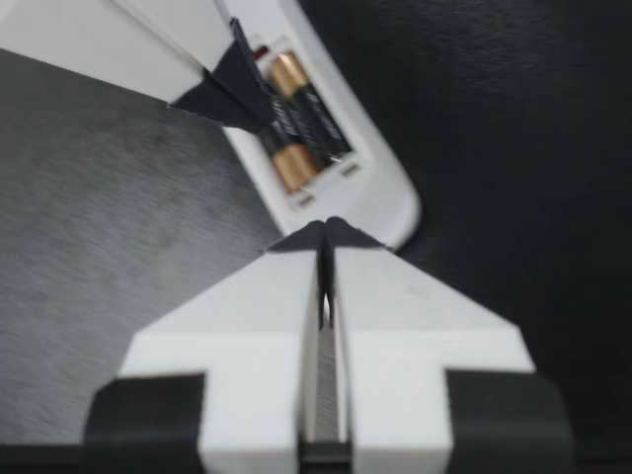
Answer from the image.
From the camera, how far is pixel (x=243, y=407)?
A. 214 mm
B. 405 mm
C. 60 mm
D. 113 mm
C
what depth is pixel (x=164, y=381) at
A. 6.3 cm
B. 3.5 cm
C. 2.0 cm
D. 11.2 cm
A
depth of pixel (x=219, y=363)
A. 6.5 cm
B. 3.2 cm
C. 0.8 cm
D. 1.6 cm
A
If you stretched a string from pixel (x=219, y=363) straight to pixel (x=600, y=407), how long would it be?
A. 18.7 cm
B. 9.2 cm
A
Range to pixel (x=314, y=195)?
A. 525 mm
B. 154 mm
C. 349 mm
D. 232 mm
D
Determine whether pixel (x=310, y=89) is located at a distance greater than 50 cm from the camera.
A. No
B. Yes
A
